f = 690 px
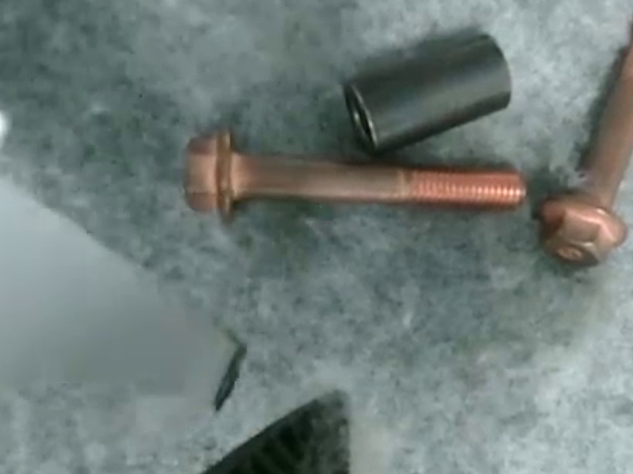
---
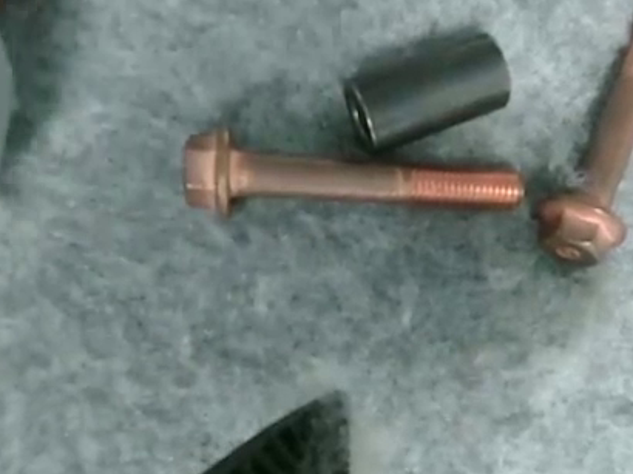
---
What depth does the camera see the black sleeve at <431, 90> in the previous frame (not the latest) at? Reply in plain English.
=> Relative to the camera, the black sleeve at <431, 90> in the previous frame (not the latest) sits at a depth of 152 mm.
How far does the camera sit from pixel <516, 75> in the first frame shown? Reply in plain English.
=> The z-distance from the camera to pixel <516, 75> in the first frame shown is 167 mm.
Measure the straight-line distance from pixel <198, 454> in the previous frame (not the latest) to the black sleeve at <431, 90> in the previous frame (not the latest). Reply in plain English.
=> The distance of pixel <198, 454> in the previous frame (not the latest) from the black sleeve at <431, 90> in the previous frame (not the latest) is about 93 mm.
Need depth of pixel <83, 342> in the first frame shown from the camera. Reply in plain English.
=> From where the picture was taken, pixel <83, 342> in the first frame shown is about 152 mm away.
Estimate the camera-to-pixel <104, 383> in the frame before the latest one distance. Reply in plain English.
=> Pixel <104, 383> in the frame before the latest one lies at roughly 152 mm from the camera.
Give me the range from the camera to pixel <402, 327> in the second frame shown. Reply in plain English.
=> Pixel <402, 327> in the second frame shown appears at a camera distance of 154 mm.
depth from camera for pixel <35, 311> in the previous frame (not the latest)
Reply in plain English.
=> The estimated depth of pixel <35, 311> in the previous frame (not the latest) from the camera is 153 mm.
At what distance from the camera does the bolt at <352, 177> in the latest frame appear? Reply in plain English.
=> The distance from the camera to the bolt at <352, 177> in the latest frame is 153 mm.
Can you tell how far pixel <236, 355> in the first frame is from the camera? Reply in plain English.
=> Looking through the camera, pixel <236, 355> in the first frame is about 154 mm away.
